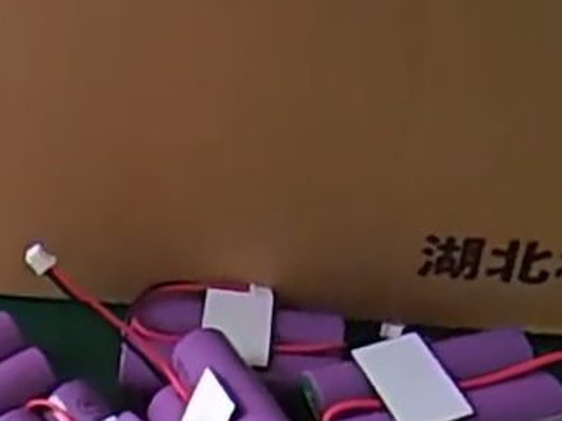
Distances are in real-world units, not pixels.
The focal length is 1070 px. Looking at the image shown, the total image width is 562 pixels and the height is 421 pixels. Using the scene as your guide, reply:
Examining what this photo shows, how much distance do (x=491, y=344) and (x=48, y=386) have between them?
0.13 m

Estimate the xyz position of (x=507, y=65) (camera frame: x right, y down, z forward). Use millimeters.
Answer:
(65, -42, 310)

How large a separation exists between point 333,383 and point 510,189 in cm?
9.4

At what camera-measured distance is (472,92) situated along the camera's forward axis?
0.33 metres

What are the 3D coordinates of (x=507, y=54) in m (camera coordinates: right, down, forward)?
(0.064, -0.044, 0.308)

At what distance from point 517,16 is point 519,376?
9.8cm

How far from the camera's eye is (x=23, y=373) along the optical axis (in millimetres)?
306

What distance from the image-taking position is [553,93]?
314mm

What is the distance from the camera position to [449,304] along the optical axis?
33.6 centimetres

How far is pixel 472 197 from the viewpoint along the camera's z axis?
0.35 meters

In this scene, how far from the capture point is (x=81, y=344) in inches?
13.60

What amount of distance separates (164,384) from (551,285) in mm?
121

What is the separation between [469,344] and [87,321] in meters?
0.13

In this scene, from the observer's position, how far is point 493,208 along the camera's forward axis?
1.154 ft

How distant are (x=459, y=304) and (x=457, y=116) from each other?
5.9 cm

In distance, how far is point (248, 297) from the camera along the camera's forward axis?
13.05 inches

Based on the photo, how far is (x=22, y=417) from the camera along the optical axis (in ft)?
0.98

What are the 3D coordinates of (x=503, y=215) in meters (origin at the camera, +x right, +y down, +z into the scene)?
(0.072, 0.002, 0.351)
